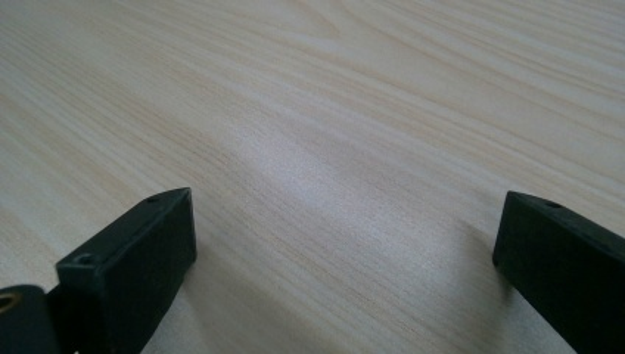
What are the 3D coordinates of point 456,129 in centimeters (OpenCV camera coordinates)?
(5.4, -1.8, 12.0)

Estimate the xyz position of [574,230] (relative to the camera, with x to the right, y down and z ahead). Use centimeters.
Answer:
(5.2, 1.1, 6.3)

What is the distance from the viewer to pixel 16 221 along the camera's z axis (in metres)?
0.103

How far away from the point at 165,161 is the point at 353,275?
0.246ft

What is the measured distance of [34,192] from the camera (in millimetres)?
108

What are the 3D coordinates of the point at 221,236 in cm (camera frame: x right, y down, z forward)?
(-2.8, 1.9, 10.1)

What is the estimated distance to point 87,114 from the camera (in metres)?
0.123

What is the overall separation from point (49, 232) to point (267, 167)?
72mm

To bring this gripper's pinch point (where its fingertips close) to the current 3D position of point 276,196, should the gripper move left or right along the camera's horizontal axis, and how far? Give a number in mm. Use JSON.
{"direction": "left", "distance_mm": 21}

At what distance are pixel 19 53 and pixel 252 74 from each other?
0.340 ft

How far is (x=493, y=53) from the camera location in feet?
0.455

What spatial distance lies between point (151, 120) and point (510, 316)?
136 mm

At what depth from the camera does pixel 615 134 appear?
11.8 centimetres

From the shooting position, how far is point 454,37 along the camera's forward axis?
14.4 cm

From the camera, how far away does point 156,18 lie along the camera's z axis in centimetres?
15.0

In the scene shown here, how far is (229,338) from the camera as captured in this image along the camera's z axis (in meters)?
0.087

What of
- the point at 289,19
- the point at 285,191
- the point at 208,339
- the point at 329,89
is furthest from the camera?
the point at 289,19

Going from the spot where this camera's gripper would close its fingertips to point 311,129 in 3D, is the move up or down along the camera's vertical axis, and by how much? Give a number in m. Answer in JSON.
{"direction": "up", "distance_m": 0.024}

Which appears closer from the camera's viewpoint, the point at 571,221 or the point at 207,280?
the point at 571,221

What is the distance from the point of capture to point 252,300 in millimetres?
92

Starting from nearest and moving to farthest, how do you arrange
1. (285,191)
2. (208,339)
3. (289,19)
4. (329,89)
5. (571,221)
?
1. (571,221)
2. (208,339)
3. (285,191)
4. (329,89)
5. (289,19)

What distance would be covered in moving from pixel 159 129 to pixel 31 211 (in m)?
0.048

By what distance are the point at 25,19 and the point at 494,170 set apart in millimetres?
214

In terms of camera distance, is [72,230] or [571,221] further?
[72,230]

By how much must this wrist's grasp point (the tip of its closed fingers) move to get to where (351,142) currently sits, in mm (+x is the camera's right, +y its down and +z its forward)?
(6, -19, 5)

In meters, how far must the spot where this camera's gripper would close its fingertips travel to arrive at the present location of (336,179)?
0.006

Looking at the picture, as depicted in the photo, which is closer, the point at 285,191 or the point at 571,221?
the point at 571,221
